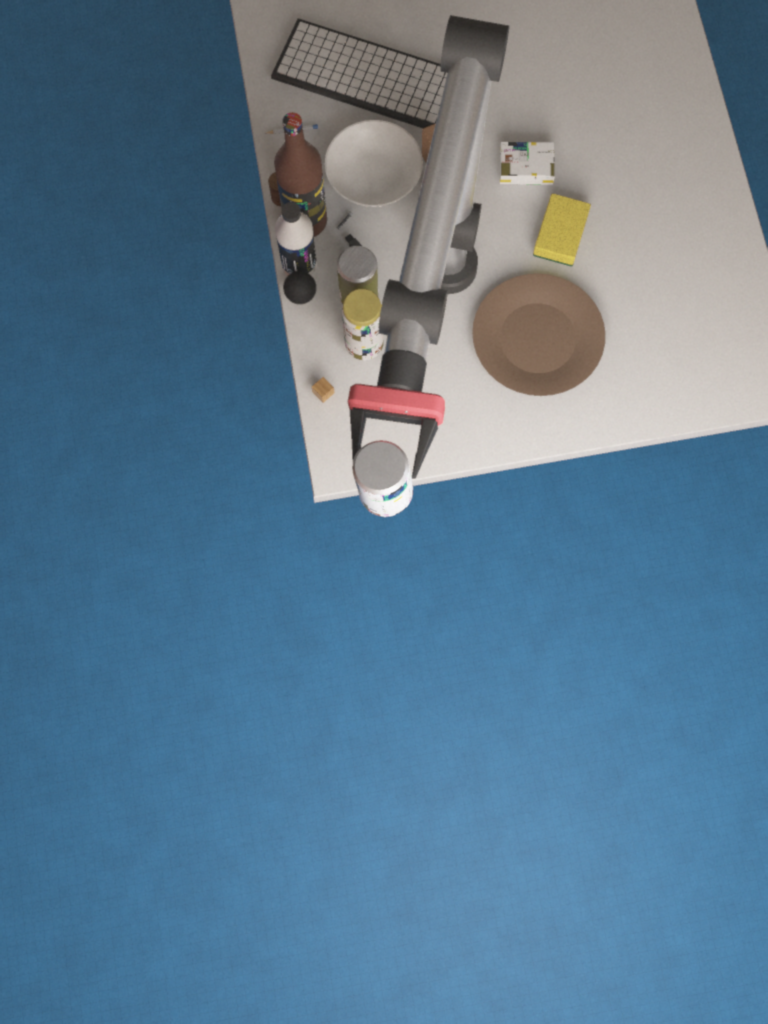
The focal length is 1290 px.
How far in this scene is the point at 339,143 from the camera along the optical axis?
2264mm

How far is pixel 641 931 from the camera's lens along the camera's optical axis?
268.5 centimetres

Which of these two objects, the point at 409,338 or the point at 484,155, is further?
the point at 484,155

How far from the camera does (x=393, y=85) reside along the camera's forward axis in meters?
2.306

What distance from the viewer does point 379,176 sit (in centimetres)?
226.9

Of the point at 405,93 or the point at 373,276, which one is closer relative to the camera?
the point at 373,276

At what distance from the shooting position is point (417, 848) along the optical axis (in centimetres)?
273.7

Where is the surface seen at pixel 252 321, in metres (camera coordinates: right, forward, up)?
(-0.314, 3.083, 0.455)

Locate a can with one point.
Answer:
[382,477]

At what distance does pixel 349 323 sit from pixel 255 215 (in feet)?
3.992

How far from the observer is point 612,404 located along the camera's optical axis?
2.149m

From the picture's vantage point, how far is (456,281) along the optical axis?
2177 mm

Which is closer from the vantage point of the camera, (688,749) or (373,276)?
(373,276)

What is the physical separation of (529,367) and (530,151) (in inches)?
15.62

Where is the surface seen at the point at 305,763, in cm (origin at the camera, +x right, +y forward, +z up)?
(-17.0, 278.9, -54.4)

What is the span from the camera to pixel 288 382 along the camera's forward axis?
303.8cm

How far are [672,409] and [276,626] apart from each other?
1.109 m

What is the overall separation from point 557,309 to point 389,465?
664 millimetres
